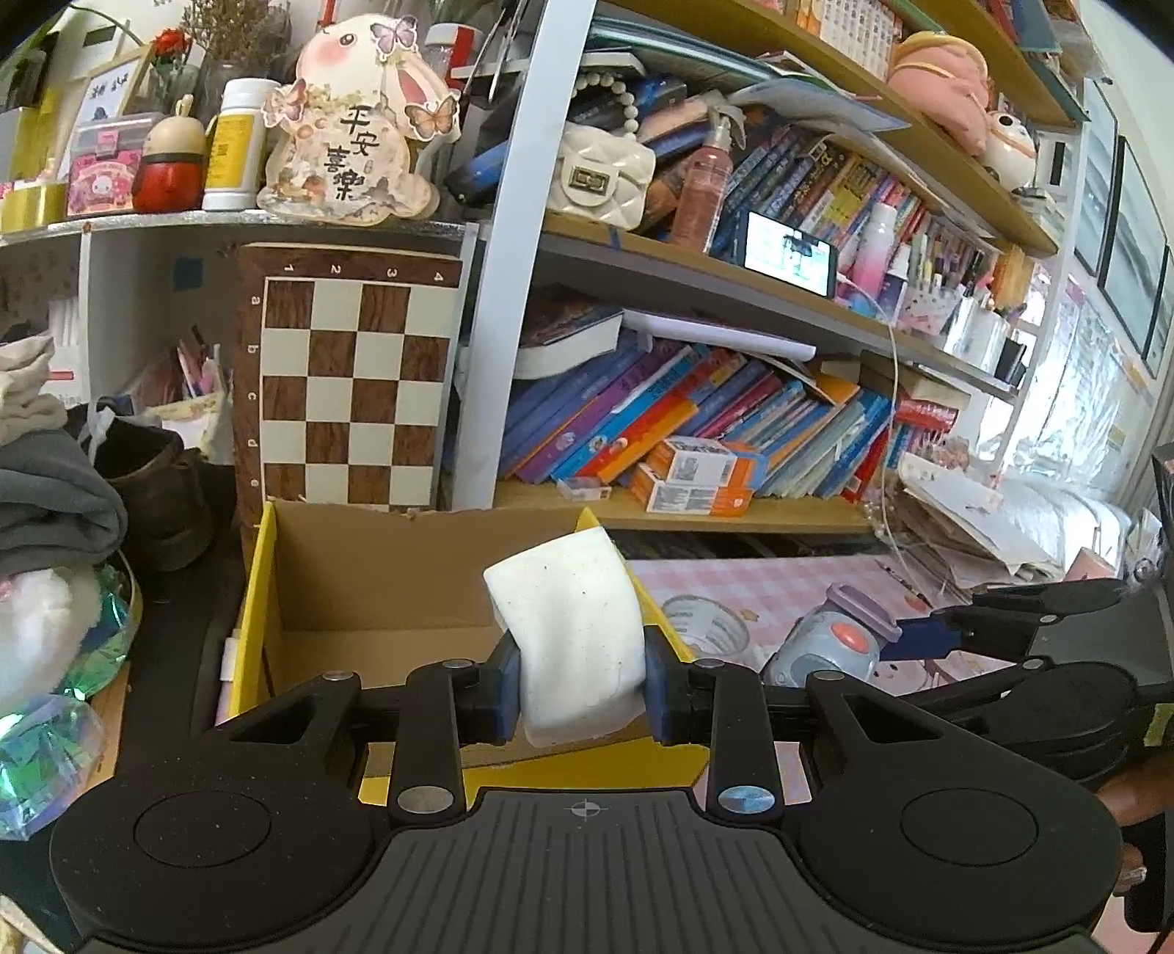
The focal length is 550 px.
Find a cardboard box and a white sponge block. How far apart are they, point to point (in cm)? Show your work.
Cardboard box: pixel (658, 494), depth: about 61.0 cm
White sponge block: pixel (569, 604), depth: about 14.0 cm
Gap in the image plane: about 9.2 cm
Depth gap = 61.0 - 14.0 = 47.0 cm
Distance = sqrt(gap in the image plane^2 + depth gap^2) = sqrt(9.2^2 + 47.0^2) = 47.9 cm
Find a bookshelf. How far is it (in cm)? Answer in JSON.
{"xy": [984, 197], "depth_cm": 57.2}
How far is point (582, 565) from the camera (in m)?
0.148
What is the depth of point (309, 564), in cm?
34.9
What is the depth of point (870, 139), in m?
0.471
